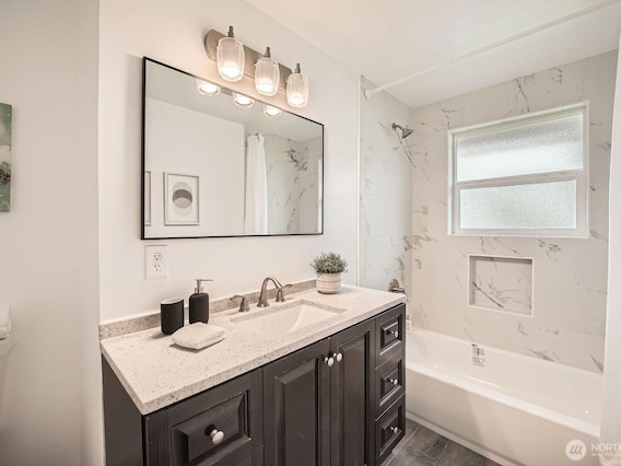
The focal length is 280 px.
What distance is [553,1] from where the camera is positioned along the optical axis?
144cm

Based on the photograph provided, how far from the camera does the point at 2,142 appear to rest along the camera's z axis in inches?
42.7

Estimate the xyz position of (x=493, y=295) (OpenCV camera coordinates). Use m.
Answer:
(1.55, 0.53, 2.33)

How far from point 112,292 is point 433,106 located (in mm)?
2850

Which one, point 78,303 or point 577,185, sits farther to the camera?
point 577,185

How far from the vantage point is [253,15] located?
1483 mm

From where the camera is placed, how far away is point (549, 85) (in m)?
2.05

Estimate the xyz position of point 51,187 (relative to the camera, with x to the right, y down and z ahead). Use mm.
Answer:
(-1068, -188, 1187)

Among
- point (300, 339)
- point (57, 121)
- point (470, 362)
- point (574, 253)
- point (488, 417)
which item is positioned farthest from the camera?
point (470, 362)

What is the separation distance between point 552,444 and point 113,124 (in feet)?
8.08

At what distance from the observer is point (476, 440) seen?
1649 millimetres

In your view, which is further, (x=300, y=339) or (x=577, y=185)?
(x=577, y=185)

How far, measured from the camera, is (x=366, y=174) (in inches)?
88.6

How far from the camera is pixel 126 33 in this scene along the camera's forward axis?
1081 mm

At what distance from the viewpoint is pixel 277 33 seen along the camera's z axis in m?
1.59

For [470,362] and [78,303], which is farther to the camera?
[470,362]

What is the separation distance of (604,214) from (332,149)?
6.20 ft

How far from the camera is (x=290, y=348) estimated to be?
98cm

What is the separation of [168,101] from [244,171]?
0.43 metres

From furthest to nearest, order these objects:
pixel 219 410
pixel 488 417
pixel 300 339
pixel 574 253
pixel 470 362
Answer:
pixel 470 362 → pixel 574 253 → pixel 488 417 → pixel 300 339 → pixel 219 410

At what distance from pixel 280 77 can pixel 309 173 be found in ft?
1.84

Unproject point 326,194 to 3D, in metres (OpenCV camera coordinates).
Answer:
(0.11, -0.26, 1.91)

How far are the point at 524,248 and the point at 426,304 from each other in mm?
951
